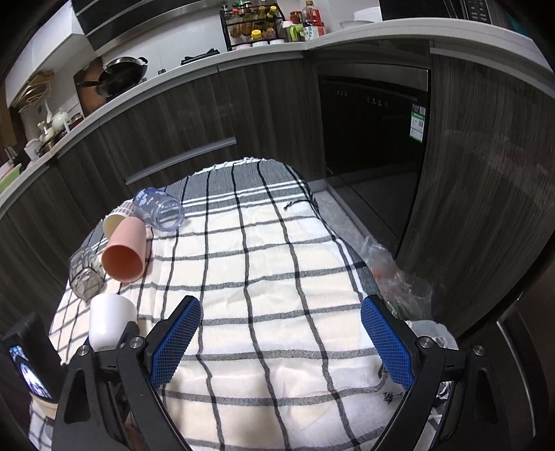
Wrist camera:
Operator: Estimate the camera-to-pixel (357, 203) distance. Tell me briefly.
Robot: Approximately 33 inches.
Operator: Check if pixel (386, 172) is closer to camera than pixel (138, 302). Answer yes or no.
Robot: no
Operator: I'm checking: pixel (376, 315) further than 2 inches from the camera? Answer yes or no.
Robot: yes
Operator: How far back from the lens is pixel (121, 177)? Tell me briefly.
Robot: I'd say 31 inches.
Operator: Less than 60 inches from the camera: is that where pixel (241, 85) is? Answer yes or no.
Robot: yes
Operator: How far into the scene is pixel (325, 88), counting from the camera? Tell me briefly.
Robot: 27 inches, roughly.
